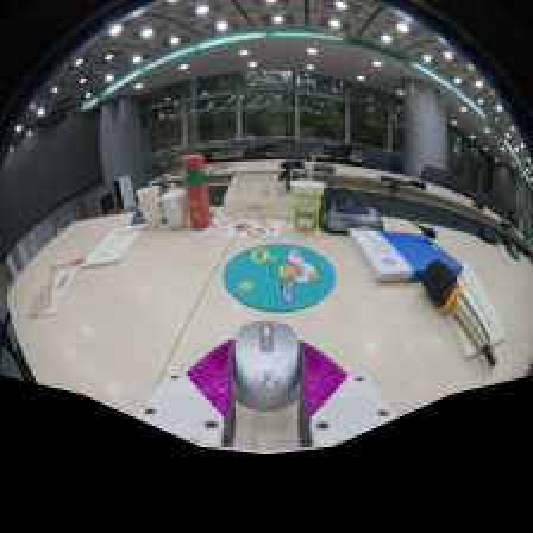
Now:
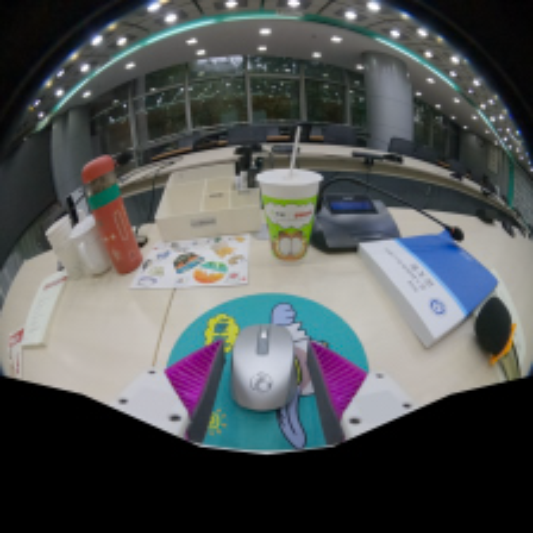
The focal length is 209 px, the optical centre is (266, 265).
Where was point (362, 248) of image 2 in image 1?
[350, 232]
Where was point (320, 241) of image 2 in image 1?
[324, 225]
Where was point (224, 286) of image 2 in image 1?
[264, 239]
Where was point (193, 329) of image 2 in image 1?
[245, 253]
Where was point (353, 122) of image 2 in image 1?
[394, 148]
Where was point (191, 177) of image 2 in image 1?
[249, 179]
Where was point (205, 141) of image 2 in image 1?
[255, 151]
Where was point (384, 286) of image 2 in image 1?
[358, 251]
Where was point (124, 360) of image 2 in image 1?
[198, 264]
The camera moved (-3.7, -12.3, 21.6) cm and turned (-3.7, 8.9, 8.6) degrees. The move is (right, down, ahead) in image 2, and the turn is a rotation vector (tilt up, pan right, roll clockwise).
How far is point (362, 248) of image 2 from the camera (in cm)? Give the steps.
In image 1: (350, 232)
Lens distortion: too large to triangulate
Estimated depth ≈ 32.6 cm
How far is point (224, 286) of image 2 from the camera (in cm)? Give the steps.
In image 1: (264, 239)
Lens distortion: small
Corrected for the turn = (264, 239) rotated by (3.7, -8.9, -8.6) degrees = (226, 228)
Parallax in y = 228 − 286 = -58 px
Pixels from centre = 228 − 265 = -37 px
Depth = (focal length × move down − pixels from centre × move ahead) / parallax = (209 × (-12.3) − (-37) × 21.6) / (-58) = (-2570.7 − (-799.2)) / (-58) = -1771.5 / (-58) = 30.5 cm
